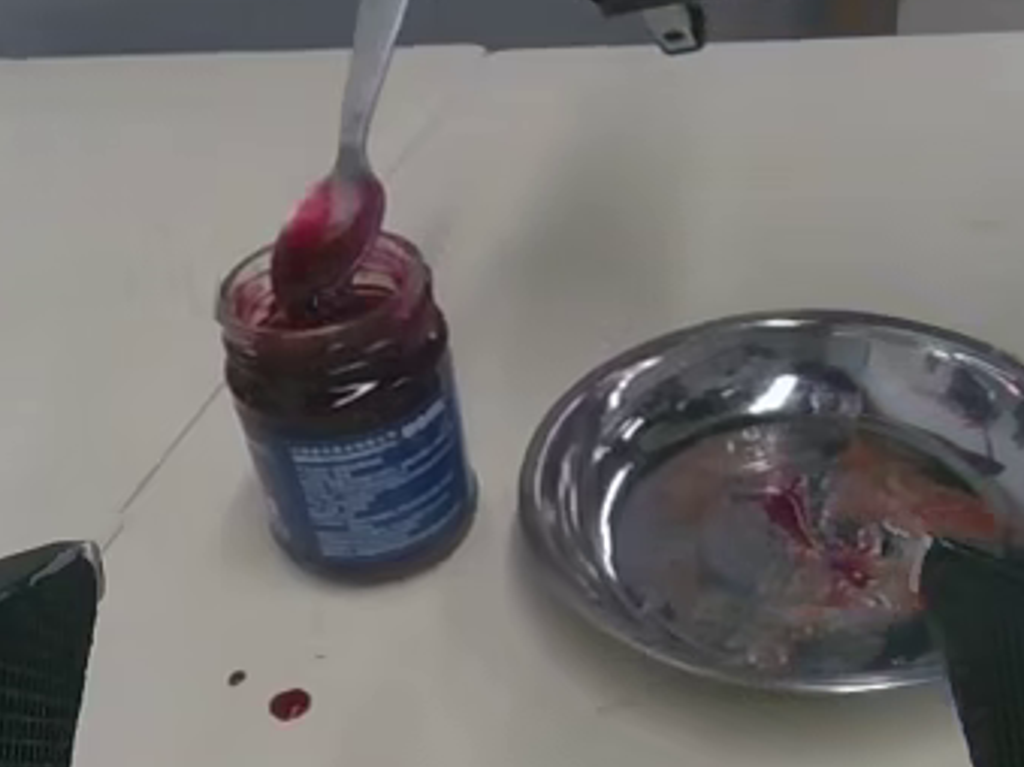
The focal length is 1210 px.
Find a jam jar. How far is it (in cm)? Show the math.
Position in the image: (342, 391)
Opposite edges: (245, 428), (453, 389)
Apparent span = √((453 − 245)² + (428 − 389)²) = 212 px
True span ≈ 5.2 cm
Distance = focal length × true span / apparent span = 1210 × 5.2 / 212 = 29.7 cm
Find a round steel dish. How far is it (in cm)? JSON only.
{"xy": [738, 493], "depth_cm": 31.8}
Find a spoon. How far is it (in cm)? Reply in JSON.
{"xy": [336, 221], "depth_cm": 28.6}
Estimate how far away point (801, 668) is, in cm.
25.8
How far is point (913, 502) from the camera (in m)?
0.302
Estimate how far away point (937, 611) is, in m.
0.096
